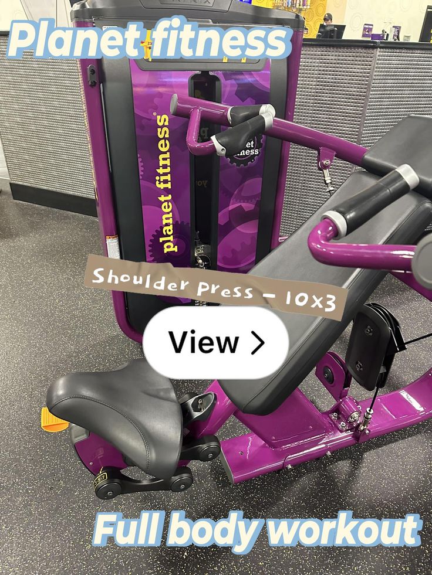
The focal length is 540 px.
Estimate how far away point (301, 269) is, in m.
1.29
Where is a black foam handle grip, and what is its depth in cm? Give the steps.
Position in the image: (377, 197)
Opposite edges: (336, 222), (414, 172)
Size in the image = sqrt((414 - 336)^2 + (222 - 172)^2) = 93 px
Real size ≈ 16.8 cm
Distance from the camera = focal length * real size / size in the image = 540 * 16.8 / 93 = 97.5 cm
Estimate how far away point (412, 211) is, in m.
1.18
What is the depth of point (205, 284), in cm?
100.8
